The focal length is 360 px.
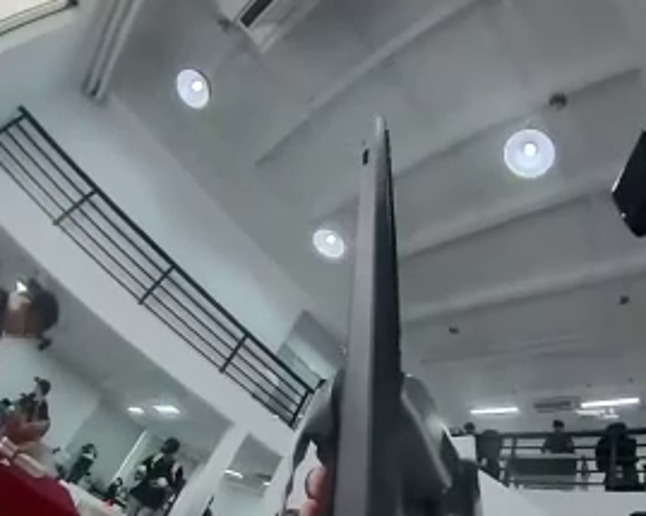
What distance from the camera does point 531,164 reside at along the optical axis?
377.2 centimetres

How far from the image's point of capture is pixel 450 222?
6.263m

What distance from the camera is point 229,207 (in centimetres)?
685.3

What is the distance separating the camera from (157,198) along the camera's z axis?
591.1 cm

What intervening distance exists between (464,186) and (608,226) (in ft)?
7.896

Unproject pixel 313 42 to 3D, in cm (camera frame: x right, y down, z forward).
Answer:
(-18.2, -328.0, 541.9)

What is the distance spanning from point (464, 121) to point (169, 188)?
476.8 cm

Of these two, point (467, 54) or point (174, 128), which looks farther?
point (174, 128)

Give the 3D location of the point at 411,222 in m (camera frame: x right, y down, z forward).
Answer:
(1.593, -0.684, 6.617)

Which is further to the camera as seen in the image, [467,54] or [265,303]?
[265,303]

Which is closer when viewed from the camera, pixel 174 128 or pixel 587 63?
pixel 587 63

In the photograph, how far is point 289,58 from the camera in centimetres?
569.5

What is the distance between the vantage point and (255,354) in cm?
600.6

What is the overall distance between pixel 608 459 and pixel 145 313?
681.4 cm

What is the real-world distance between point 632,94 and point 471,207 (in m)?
2.935

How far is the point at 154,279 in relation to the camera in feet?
17.376

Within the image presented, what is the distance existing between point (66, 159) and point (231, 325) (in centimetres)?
358.9

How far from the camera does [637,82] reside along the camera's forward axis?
3.772 meters

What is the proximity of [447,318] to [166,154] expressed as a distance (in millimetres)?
6250

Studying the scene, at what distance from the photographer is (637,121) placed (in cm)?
400.2

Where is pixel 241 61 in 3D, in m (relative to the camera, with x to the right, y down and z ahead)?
(-1.343, -3.264, 5.935)
